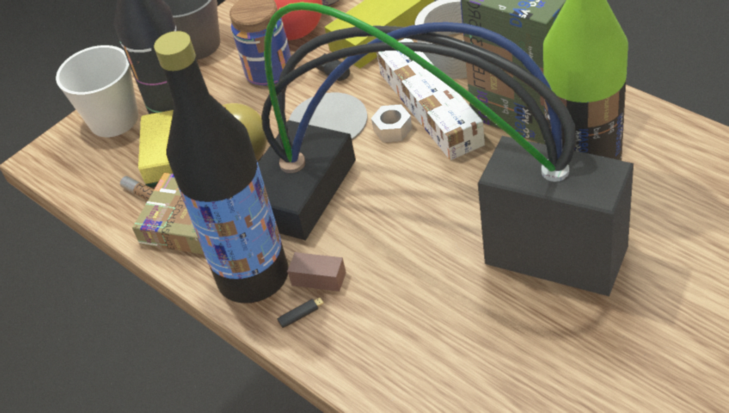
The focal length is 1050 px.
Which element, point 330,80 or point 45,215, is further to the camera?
point 45,215

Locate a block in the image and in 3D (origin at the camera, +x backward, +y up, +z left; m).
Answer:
(316, 271), at (-1.032, -0.064, 0.047)

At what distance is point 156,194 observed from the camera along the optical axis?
44.55 inches

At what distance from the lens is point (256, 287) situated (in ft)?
3.38

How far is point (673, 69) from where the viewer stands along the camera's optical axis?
2.17 metres

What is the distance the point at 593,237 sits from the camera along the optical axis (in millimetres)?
936

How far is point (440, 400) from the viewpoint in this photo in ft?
3.08

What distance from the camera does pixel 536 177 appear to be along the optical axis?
0.94m

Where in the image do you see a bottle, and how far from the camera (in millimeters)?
(220,181), 922 millimeters

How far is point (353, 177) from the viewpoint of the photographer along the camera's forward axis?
1.15 m

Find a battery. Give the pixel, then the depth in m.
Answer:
(136, 188), 1.164 m

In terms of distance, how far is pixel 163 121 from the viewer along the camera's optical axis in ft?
3.95

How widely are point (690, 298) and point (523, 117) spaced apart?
0.27m

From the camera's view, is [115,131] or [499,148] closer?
[499,148]

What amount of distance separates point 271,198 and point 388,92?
235 mm

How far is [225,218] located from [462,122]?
1.005 feet

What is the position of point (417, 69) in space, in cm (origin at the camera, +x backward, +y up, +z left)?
(-119.7, 15.7, -6.1)

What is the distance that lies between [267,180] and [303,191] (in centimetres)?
4.5

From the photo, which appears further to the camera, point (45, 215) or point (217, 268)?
point (45, 215)

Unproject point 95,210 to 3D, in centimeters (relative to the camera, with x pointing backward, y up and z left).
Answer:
(-116.8, -0.4, 30.0)

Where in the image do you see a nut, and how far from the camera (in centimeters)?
(391, 117), 119.1 centimeters
